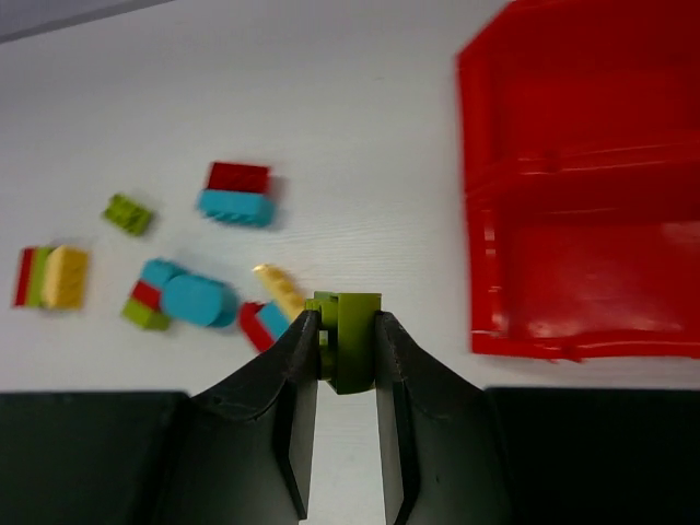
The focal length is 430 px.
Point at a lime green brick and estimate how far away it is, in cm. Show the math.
Location: (135, 311)
Edges: (124, 306), (167, 328)
Size in the image = √((167 - 124)² + (328 - 306)²) = 48 px
Real size ≈ 4.3 cm
Distance from the camera = focal length · real size / size in the image = 430 · 4.3 / 48 = 38.5 cm
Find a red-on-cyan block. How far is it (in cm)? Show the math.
Location: (226, 177)
Edges: (237, 190), (239, 164)
Size in the image = √((239 - 237)² + (190 - 164)²) = 26 px
Real size ≈ 2.5 cm
Distance from the camera = focal length · real size / size in the image = 430 · 2.5 / 26 = 41.3 cm
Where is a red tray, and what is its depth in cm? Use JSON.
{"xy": [580, 90], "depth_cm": 34.3}
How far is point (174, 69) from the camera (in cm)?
47.8
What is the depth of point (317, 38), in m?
0.429
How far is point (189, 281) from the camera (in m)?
0.382
